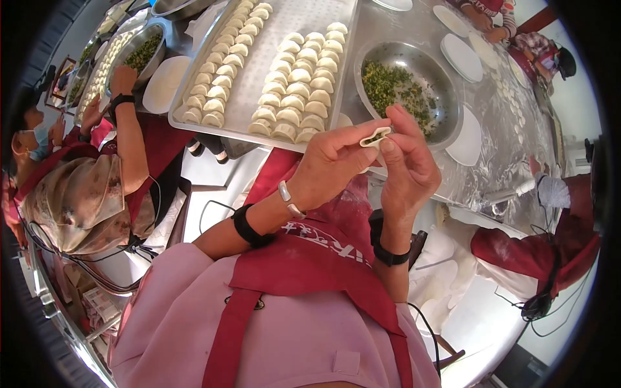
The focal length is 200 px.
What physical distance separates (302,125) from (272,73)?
0.149 metres

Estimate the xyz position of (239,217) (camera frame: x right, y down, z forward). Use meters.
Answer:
(-0.086, 0.042, 0.248)

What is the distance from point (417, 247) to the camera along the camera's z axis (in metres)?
0.608

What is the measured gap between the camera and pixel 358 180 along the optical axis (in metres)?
0.493

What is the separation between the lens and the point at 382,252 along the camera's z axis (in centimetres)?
26.6

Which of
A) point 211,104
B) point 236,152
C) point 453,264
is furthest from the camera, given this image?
point 236,152

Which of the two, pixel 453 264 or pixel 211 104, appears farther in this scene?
pixel 453 264

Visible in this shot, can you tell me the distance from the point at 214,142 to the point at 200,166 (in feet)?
0.715

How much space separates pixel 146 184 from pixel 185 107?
0.236 meters

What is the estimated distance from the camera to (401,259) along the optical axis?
0.826 ft

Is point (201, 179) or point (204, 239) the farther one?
point (201, 179)

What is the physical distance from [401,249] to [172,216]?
26.30 inches

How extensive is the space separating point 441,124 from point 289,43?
1.421ft

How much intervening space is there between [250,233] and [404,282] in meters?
0.250

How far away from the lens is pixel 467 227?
2.660 ft

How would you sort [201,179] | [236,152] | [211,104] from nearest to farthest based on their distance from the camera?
1. [211,104]
2. [236,152]
3. [201,179]

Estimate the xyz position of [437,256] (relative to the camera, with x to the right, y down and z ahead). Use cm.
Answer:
(46.1, 24.6, 55.1)

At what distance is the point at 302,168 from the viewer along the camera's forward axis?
0.217 meters

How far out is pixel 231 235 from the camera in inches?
9.51

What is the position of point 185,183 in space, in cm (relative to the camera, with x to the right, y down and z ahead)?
(-41.4, -0.8, 59.5)

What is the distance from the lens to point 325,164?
20.7 cm

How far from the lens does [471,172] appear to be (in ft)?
1.434
